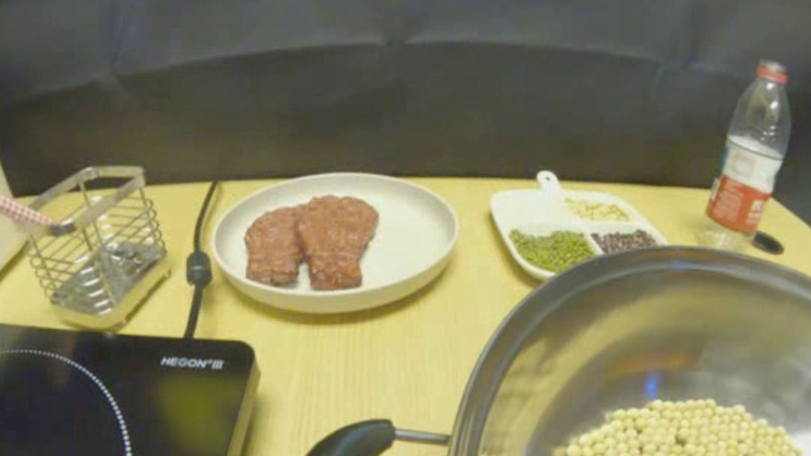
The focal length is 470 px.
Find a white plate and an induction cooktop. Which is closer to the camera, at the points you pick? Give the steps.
White plate: pixel (413, 245), depth ≈ 42.9 cm
Induction cooktop: pixel (45, 440), depth ≈ 17.6 cm
Comparison: 17.6 < 42.9
Closer to the camera: induction cooktop
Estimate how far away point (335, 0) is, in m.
0.43
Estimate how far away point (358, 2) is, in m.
0.43
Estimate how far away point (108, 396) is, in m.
0.21
